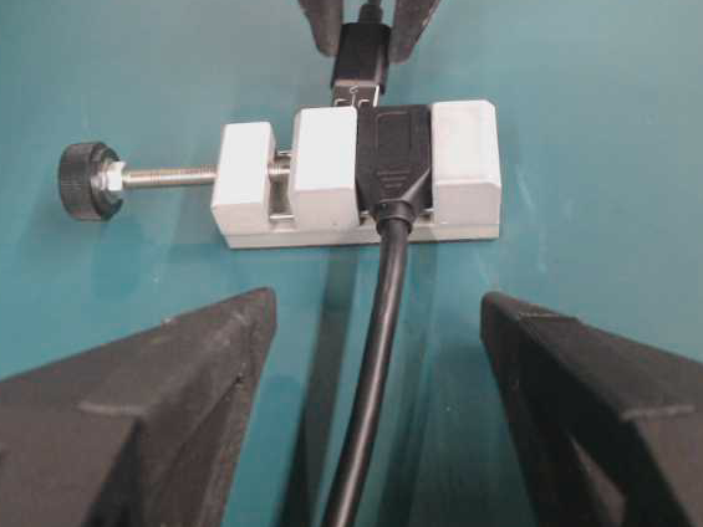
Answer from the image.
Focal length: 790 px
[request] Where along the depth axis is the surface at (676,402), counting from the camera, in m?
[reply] Estimated at 0.082 m.
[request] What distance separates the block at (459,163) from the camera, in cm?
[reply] Looks like 15.9 cm.
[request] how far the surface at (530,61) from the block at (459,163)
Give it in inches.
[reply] It's about 2.4 in.
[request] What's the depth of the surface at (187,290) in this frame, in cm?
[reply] About 17.9 cm.
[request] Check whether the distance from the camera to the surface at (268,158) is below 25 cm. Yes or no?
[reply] Yes
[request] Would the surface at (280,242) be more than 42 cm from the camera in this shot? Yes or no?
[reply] No
